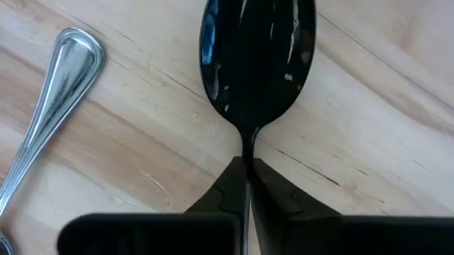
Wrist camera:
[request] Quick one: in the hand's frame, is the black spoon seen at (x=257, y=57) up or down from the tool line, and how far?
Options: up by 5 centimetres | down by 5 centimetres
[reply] up by 5 centimetres
